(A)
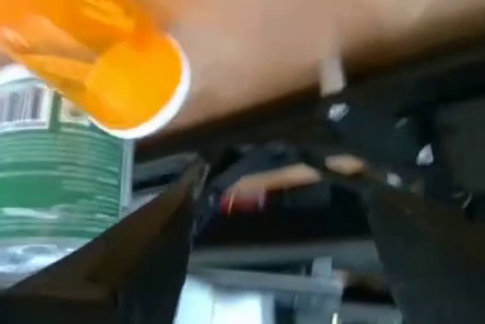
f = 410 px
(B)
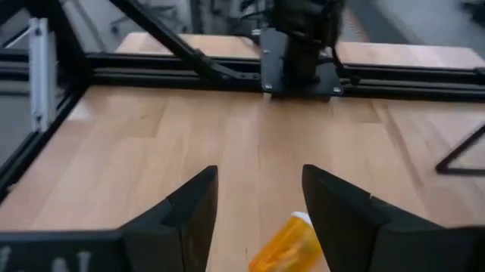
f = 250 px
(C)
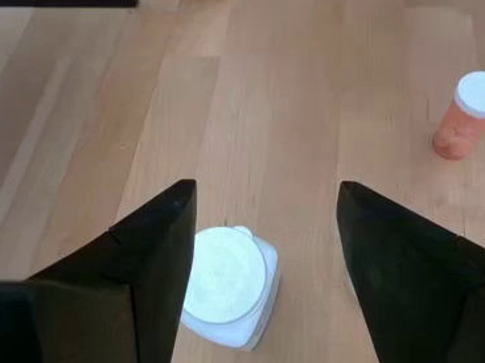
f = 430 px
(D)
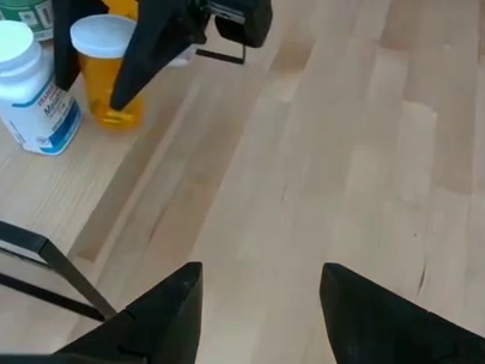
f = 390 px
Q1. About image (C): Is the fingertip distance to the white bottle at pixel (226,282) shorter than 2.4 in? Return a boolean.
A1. False

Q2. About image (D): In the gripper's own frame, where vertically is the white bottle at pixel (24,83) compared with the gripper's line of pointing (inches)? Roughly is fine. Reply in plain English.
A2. In the wrist camera image, the vertical offset of the white bottle at pixel (24,83) from the gripper's pointing line is 2 in up.

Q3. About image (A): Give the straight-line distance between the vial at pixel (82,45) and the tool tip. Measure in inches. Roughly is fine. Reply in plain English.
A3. Distance from the claw tips to the vial at pixel (82,45) is estimated at 3 in.

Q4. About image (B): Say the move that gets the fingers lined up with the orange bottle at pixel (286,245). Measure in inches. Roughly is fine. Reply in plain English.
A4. Lining up the fingers on the orange bottle at pixel (286,245) means moving them 1 in to the right and 4 in down.

